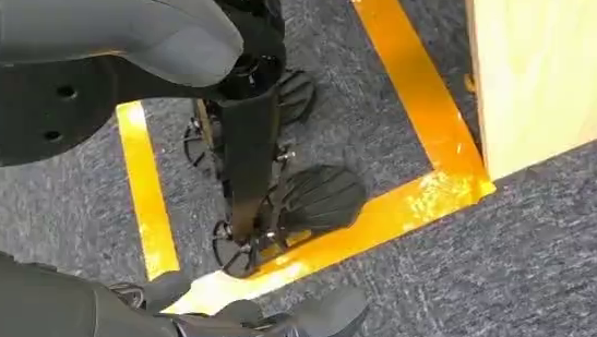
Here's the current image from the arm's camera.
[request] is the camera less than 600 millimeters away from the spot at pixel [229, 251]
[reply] No
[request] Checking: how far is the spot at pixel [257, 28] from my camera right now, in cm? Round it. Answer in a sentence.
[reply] Measured from the camera, the spot at pixel [257, 28] is 32 centimeters away.
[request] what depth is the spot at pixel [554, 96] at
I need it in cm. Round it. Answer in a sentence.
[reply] The camera is separated from the spot at pixel [554, 96] by 49 centimeters.
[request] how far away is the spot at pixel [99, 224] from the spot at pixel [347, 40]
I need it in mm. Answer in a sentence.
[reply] The 3D distance between the spot at pixel [347, 40] and the spot at pixel [99, 224] comes to 554 millimeters.
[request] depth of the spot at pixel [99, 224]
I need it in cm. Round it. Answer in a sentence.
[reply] Looking through the camera, the spot at pixel [99, 224] is about 85 centimeters away.
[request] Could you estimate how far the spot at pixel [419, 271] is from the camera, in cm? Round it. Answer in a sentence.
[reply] The z-distance from the camera to the spot at pixel [419, 271] is 64 centimeters.
